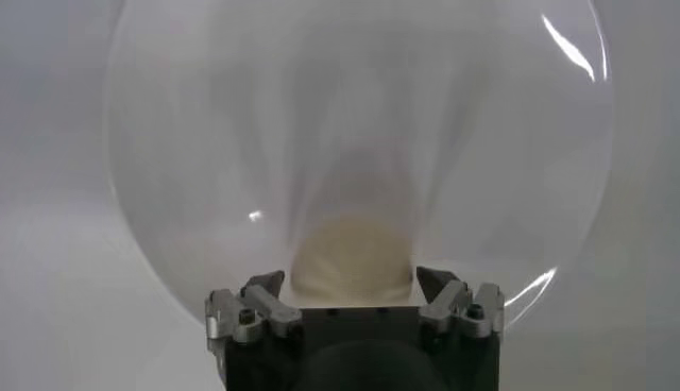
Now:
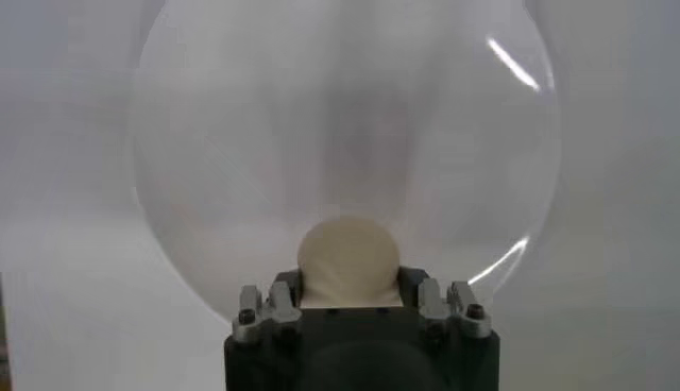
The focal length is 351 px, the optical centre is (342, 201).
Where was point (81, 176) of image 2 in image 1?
[49, 161]
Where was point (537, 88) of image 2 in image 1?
[591, 74]
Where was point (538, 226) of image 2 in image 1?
[579, 238]
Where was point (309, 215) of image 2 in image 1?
[314, 215]
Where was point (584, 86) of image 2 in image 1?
[646, 74]
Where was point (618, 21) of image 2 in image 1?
out of view
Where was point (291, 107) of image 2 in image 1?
[296, 88]
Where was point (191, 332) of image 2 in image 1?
[175, 342]
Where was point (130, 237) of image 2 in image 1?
[106, 233]
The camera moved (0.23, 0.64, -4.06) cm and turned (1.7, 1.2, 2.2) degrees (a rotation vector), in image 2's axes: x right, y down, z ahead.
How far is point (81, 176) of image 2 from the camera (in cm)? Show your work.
Same point in image 1: (49, 161)
Lens distortion: small
Corrected for the turn = (49, 161) rotated by (-1.7, -1.2, -2.2) degrees = (36, 182)
Shift in x = 36 - 81 = -45 px
Pixels from centre = 36 - 342 = -306 px
Depth = (focal length * move right - pixels from centre * move ahead) / shift = (351 * 0.23 - (-306) * (-4.06)) / (-45) = (80.73 - 1242.36) / (-45) = -1161.63 / (-45) = 25.8 cm
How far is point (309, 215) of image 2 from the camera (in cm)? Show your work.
Same point in image 1: (314, 215)
Lens distortion: small
Corrected for the turn = (314, 215) rotated by (-1.7, -1.2, -2.2) degrees = (307, 227)
Shift in y = 227 - 215 = 12 px
Pixels from centre = 227 - 201 = 26 px
Depth = (focal length * move down - pixels from centre * move ahead) / shift = (351 * 0.64 - 26 * (-4.06)) / 12 = (224.64 - (-105.56)) / 12 = 330.2 / 12 = 27.5 cm
